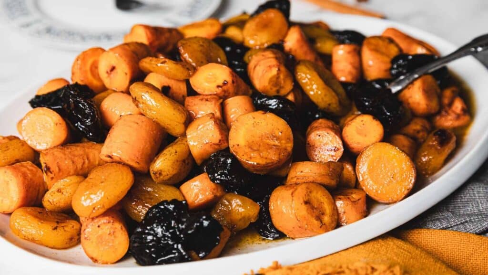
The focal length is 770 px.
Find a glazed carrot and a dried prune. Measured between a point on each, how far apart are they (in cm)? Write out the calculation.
Glazed carrot: at (302, 210), depth ~ 35.4 cm
Dried prune: at (174, 235), depth ~ 34.7 cm
Offset across the image ~ 5.9 cm
Depth offset = 35.4 - 34.7 = 0.7 cm
Distance = sqrt(offset across the image**2 + depth offset**2) = sqrt(5.9**2 + 0.7**2) = 5.9 cm
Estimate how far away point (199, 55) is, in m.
0.427
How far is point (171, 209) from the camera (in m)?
0.351
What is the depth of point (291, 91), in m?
0.417
